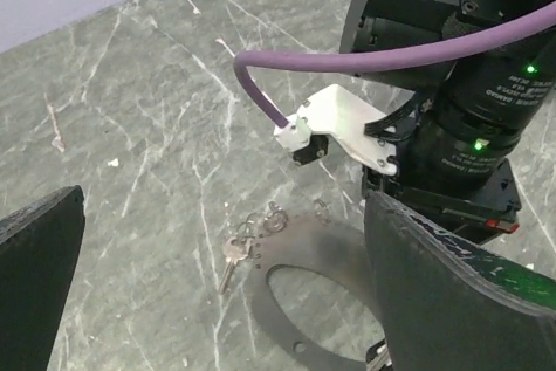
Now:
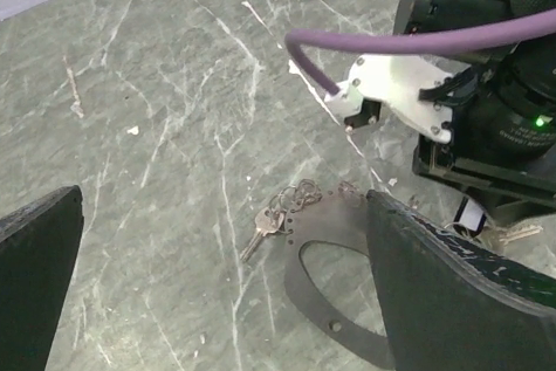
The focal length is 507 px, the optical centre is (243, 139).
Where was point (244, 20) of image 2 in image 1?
[218, 56]
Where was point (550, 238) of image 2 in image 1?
[512, 250]
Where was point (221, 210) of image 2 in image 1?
[201, 235]
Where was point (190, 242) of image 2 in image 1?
[170, 268]
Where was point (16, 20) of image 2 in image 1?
out of view
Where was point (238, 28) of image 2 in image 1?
[212, 64]
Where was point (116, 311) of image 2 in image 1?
[99, 339]
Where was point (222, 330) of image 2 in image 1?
[204, 352]
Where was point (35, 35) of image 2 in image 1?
[16, 74]
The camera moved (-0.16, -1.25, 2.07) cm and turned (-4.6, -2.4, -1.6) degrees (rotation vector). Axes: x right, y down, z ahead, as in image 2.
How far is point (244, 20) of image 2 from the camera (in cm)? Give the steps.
Match in image 1: (218, 56)
Lens distortion: small
Without the rotation = (218, 56) rotated by (4.6, 2.4, 1.6) degrees = (242, 13)
Parallax in y = 13 − 20 = -7 px, too small to triangulate
Depth by eye ≈ 58.4 cm
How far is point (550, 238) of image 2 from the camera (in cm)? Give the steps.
Match in image 1: (512, 250)
Lens distortion: small
Without the rotation = (512, 250) rotated by (4.6, 2.4, 1.6) degrees = (533, 218)
Parallax in y = 218 − 238 = -20 px
Pixels from centre = 218 − 139 = 79 px
Depth = (focal length × move down − pixels from centre × move ahead) / parallax = (507 × (-1.25) − 79 × 2.07) / (-20) = (-633.75 − 163.53) / (-20) = -797.28 / (-20) = 39.9 cm
